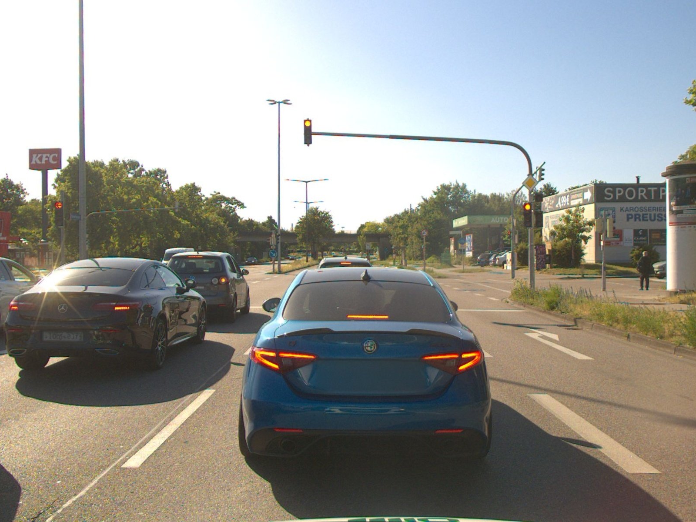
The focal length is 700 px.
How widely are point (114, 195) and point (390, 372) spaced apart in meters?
71.9

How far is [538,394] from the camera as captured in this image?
795 cm

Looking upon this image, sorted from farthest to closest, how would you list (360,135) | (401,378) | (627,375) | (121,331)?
(360,135)
(627,375)
(121,331)
(401,378)

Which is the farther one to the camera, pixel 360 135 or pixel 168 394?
pixel 360 135

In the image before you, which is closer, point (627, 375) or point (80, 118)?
point (627, 375)

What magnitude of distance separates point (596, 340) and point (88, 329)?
9.38 metres

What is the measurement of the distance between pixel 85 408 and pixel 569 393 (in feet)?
17.4

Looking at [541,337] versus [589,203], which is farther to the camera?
[589,203]

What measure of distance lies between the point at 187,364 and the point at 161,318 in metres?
0.75

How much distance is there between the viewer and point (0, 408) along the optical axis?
17.2 feet

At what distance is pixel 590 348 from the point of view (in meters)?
12.4

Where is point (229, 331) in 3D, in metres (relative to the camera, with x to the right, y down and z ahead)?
(-2.41, 1.37, 14.37)

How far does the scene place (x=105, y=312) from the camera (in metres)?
8.63

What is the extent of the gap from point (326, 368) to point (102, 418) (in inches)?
120

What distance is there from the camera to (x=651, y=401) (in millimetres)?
7745

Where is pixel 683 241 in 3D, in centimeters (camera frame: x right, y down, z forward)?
(1076, -60, 2226)

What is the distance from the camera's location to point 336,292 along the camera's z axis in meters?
5.06

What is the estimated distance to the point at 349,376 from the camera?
456 cm

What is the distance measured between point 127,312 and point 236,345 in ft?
11.5

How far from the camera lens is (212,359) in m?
10.4

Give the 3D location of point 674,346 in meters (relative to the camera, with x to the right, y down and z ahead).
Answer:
(5.60, 1.40, 11.92)

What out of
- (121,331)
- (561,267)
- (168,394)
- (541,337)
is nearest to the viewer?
(168,394)

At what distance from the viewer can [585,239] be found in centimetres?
5284
